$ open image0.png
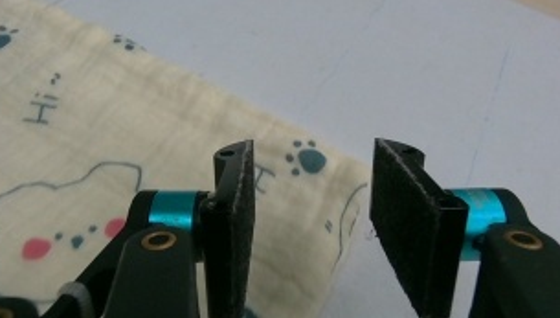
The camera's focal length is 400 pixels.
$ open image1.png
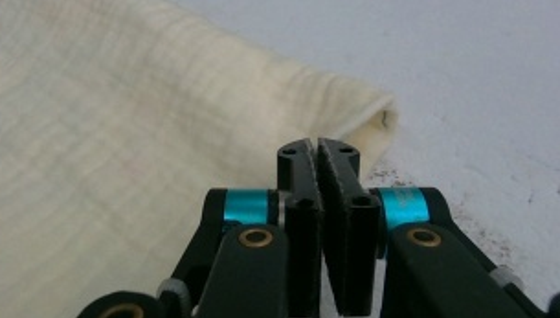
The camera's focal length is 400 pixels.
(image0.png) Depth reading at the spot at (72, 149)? 14.8 centimetres.
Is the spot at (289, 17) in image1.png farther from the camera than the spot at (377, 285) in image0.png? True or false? True.
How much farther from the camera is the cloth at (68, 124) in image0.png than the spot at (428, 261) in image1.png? 9.0 centimetres.
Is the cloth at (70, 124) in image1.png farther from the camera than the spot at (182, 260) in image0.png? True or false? True.
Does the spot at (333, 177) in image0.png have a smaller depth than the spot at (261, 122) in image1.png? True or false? False.
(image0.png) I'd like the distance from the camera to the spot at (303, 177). 15.4 centimetres.
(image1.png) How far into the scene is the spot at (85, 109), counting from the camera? 14.7 centimetres.
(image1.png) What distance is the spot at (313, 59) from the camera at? 16.4 centimetres.
